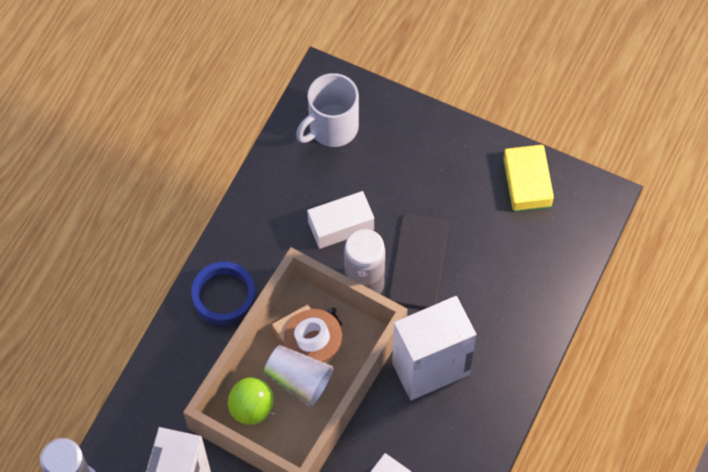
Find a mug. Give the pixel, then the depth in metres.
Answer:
[331, 111], 2.815 metres

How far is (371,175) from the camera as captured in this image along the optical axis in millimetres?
2771

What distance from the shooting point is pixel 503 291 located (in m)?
2.687

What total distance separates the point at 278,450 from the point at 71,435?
985 millimetres

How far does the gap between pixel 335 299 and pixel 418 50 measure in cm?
125.5

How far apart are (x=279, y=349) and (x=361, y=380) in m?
0.129

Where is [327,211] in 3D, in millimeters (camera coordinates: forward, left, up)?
(2697, 40, 38)

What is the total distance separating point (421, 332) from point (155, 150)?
4.514 feet

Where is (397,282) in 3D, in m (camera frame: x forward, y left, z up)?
(2.685, -0.067, -0.071)

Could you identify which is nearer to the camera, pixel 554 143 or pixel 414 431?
pixel 414 431

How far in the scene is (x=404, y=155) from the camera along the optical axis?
2.785 m

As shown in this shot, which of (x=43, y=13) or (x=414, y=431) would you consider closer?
(x=414, y=431)

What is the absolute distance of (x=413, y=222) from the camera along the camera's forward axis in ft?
8.949

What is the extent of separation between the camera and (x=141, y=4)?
12.699 ft

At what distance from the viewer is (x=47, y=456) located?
2254mm

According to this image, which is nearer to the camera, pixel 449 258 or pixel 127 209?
pixel 449 258

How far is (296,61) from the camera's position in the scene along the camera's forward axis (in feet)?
12.495

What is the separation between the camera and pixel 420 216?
273.2cm
